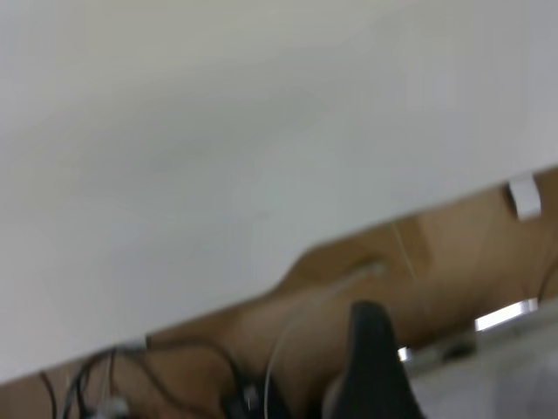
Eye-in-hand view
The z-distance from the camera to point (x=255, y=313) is 50.3 inches.
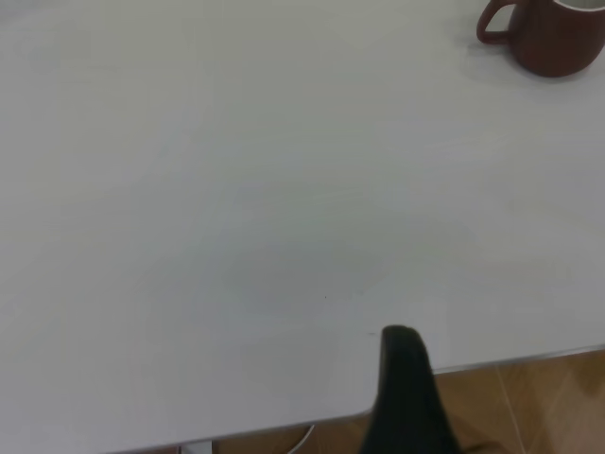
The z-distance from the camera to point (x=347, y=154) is 21.7 inches.
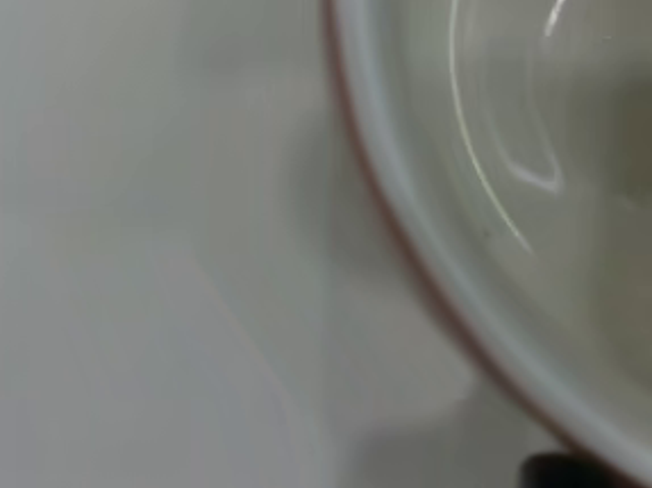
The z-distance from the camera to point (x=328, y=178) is 7.7 inches.
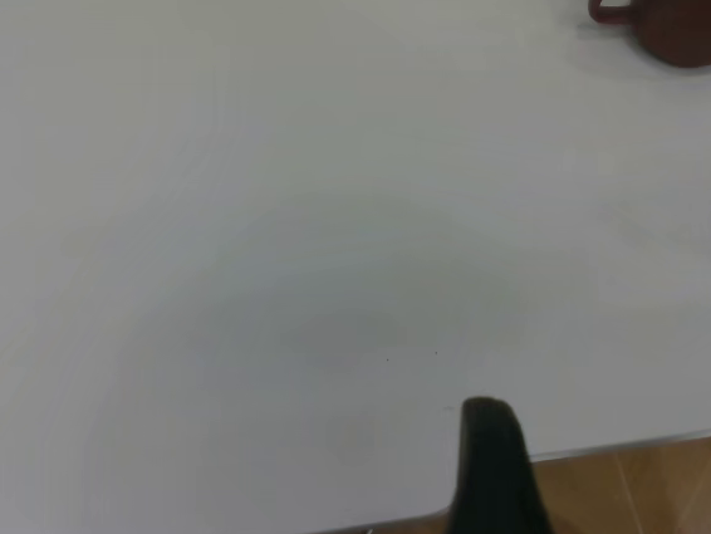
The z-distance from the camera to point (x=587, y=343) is 19.4 inches.
